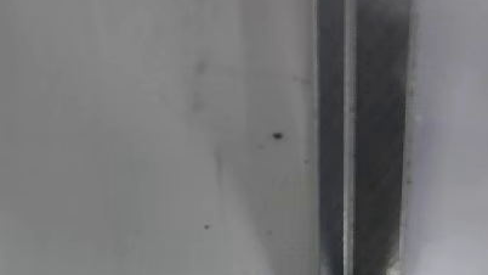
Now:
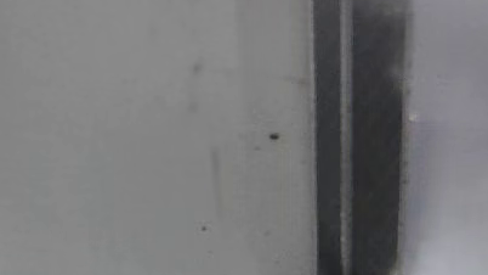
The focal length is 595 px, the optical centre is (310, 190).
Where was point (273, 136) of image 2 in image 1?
[277, 136]
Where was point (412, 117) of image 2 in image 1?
[415, 118]
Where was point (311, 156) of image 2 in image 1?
[314, 156]
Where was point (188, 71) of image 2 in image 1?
[194, 70]
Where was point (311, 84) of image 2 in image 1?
[315, 84]
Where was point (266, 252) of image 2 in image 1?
[269, 251]
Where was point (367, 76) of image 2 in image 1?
[370, 76]
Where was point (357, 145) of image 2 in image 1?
[360, 145]
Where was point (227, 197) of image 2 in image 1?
[231, 196]
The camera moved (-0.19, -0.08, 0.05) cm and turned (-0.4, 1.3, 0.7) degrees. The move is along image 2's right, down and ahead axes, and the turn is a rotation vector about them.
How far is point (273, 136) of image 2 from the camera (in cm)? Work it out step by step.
In image 1: (277, 136)
Lens distortion: small
With the camera's turn undone = (277, 136) rotated by (0.4, -1.3, -0.7) degrees = (263, 132)
Shift in x = 263 - 273 = -10 px
Pixels from centre = 263 - 310 = -47 px
Depth = (focal length · move right - pixels from centre · move ahead) / shift = (595 · (-0.19) - (-47) · 0.05) / (-10) = (-113.05 - (-2.35)) / (-10) = -110.7 / (-10) = 11.1 cm
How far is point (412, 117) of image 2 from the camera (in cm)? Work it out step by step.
In image 1: (415, 118)
Lens distortion: small
With the camera's turn undone = (415, 118) rotated by (0.4, -1.3, -0.7) degrees = (400, 113)
Shift in x = 400 - 412 = -12 px
Pixels from centre = 400 - 310 = 90 px
Depth = (focal length · move right - pixels from centre · move ahead) / shift = (595 · (-0.19) - 90 · 0.05) / (-12) = (-113.05 - 4.5) / (-12) = -117.55 / (-12) = 9.8 cm
